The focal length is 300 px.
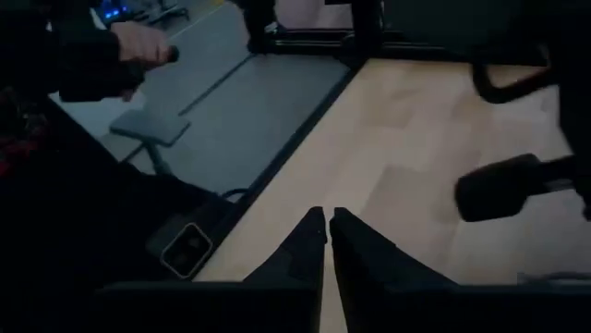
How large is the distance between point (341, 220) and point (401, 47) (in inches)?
18.64

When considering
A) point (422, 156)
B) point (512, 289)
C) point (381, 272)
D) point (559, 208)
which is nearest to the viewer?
point (512, 289)

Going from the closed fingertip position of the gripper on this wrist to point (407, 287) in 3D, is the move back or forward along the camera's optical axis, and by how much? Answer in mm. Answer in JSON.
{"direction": "back", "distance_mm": 56}

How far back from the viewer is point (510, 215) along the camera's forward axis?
0.596ft

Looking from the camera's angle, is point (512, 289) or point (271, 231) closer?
point (512, 289)

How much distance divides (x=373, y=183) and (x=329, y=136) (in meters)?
0.10

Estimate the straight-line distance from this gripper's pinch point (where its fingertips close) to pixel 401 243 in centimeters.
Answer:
19.2

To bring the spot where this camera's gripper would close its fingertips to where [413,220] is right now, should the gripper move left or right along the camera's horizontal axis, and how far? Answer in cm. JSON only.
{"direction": "right", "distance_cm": 10.0}

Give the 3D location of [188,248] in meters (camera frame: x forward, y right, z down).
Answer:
(0.288, -0.105, 0.077)

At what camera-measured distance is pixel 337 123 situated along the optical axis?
16.49 inches

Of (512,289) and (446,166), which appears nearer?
(512,289)

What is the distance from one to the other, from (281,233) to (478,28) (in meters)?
0.25

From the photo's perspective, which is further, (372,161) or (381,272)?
(372,161)

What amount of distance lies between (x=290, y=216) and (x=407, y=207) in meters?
0.12

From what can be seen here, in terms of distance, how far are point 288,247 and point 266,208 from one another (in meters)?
0.27

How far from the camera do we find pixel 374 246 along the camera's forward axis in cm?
7.3

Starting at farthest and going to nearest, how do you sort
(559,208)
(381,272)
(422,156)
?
(422,156) > (559,208) > (381,272)

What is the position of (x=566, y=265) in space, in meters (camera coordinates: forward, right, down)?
(0.229, 0.207, 0.075)

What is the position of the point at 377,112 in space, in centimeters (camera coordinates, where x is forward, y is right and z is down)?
(41.5, 11.0, -7.7)

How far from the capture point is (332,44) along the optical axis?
0.56 m

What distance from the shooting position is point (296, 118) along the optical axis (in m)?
0.46

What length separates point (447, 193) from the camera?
0.30 m

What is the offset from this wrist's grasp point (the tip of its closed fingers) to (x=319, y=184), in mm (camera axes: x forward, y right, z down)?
(240, 14, 0)

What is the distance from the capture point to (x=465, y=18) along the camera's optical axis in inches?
4.61

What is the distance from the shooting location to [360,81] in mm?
478

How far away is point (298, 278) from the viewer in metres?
0.06

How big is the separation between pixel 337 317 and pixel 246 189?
18.8cm
